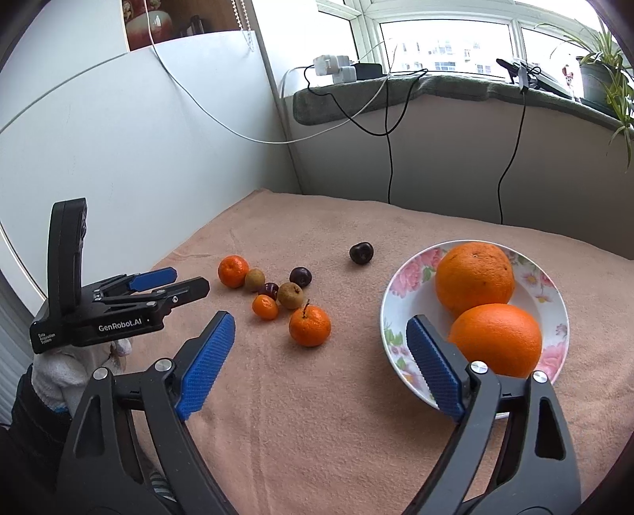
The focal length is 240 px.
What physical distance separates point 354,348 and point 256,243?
23.2 cm

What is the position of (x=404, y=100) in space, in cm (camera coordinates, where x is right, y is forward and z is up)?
(15.6, 36.2, 27.2)

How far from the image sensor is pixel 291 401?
172 millimetres

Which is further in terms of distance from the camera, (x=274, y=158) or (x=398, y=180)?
(x=274, y=158)

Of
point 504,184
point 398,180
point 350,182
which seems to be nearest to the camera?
point 504,184

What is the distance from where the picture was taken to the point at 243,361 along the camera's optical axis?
0.691 ft

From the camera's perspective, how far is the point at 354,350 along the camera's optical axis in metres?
0.20

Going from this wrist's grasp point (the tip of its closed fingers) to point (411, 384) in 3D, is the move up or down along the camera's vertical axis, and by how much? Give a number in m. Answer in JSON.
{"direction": "down", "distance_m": 0.053}

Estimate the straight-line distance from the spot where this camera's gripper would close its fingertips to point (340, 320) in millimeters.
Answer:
108

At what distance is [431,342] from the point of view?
0.09 metres

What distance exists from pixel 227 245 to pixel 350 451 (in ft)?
1.12

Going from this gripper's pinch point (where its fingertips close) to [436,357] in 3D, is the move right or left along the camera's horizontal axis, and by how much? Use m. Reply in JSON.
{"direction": "right", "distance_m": 0.044}

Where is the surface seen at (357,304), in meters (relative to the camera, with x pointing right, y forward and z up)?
(0.039, 0.241, -0.055)

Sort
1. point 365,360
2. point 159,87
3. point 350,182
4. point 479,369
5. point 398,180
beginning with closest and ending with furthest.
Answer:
point 479,369
point 365,360
point 159,87
point 398,180
point 350,182

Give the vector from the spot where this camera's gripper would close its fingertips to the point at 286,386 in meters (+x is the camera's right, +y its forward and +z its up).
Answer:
(-0.029, 0.054, -0.080)

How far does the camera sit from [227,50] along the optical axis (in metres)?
0.36

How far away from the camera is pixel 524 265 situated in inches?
7.11

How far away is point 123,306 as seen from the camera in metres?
0.13

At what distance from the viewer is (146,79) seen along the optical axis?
255mm

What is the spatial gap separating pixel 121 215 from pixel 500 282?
1.604ft

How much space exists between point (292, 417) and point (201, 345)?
120mm

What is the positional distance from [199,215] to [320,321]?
349 millimetres

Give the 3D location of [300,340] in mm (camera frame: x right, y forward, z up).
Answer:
(-16, 205, -80)

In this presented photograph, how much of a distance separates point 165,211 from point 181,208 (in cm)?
3.4

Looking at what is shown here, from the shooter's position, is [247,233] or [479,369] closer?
[479,369]

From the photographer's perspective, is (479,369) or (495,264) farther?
(495,264)

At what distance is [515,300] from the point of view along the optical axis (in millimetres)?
175
